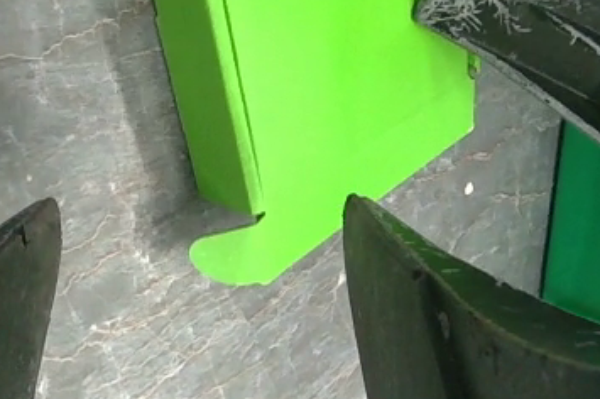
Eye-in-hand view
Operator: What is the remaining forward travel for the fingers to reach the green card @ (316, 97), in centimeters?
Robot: 5.4 centimeters
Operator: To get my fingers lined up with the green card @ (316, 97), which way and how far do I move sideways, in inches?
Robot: 1.4 inches to the right
